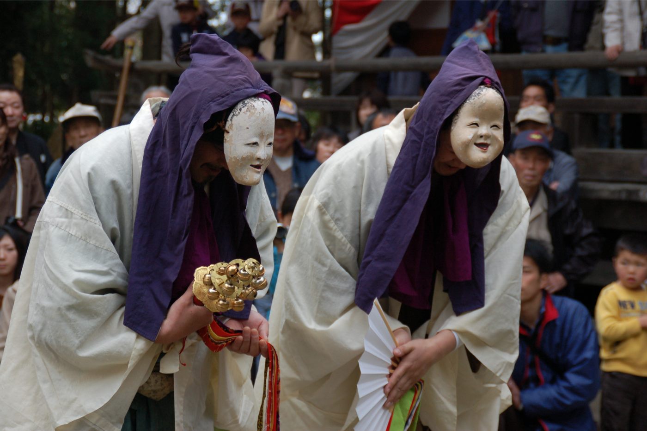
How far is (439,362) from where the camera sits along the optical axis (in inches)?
112

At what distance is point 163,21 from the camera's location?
8461 millimetres

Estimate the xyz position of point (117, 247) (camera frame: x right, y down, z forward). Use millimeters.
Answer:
(-593, 93, 2363)

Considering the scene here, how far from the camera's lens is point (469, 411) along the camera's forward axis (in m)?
2.98

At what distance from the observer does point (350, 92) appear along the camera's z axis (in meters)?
8.84

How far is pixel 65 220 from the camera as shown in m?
2.26

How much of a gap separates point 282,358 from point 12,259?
1990 mm

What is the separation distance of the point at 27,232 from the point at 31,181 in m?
0.66

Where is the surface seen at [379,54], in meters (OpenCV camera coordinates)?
(0.59, -1.69, 8.66)

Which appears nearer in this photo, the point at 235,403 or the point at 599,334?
the point at 235,403

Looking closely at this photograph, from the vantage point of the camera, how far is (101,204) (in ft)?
7.53

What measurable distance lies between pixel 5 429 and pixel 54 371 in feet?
0.74

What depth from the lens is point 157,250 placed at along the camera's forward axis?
2.29m

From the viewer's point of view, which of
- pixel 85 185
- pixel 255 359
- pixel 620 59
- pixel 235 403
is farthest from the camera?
pixel 620 59

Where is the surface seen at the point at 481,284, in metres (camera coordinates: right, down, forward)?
(0.54, 0.23, 2.80)

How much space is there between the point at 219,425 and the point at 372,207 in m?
0.88

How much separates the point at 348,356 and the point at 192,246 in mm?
699

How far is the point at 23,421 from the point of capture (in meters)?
2.30

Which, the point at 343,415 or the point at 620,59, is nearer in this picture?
the point at 343,415

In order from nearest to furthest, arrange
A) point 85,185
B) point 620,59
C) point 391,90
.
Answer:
point 85,185 → point 620,59 → point 391,90

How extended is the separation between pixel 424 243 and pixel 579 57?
3586 mm

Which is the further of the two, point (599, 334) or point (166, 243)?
point (599, 334)

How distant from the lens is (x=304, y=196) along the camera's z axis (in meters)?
2.93
